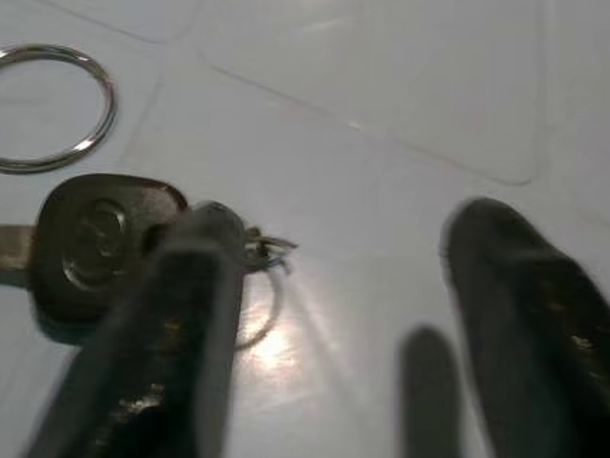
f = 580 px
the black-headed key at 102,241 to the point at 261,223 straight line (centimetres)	3.8
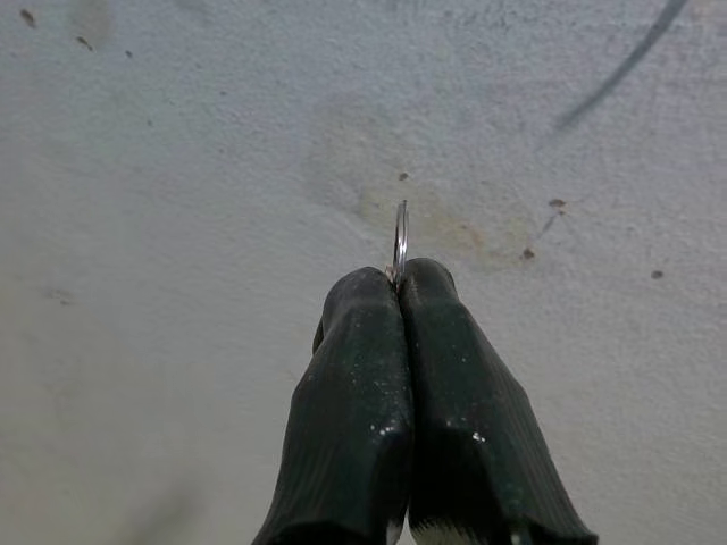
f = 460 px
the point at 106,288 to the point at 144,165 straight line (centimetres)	10.2
